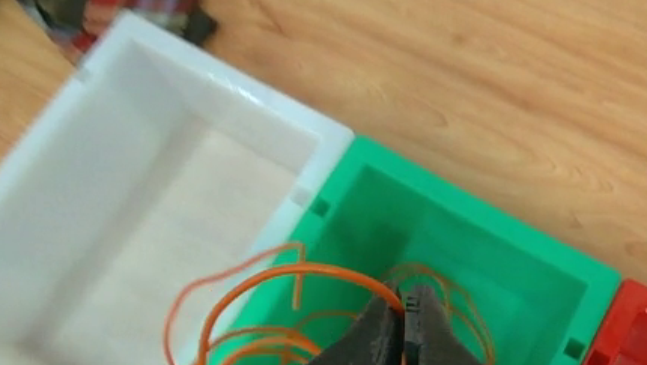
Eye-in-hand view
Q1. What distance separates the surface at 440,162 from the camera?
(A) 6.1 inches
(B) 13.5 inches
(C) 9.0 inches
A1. B

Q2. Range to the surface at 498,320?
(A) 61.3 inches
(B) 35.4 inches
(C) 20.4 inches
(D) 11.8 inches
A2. D

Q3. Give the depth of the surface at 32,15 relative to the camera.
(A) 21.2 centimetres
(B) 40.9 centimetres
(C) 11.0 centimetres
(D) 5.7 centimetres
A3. B

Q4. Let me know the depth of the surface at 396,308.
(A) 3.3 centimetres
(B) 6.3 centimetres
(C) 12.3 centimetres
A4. C

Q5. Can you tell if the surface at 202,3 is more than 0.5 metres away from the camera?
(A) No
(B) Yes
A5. A

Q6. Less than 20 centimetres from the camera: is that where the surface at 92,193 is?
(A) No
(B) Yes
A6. A

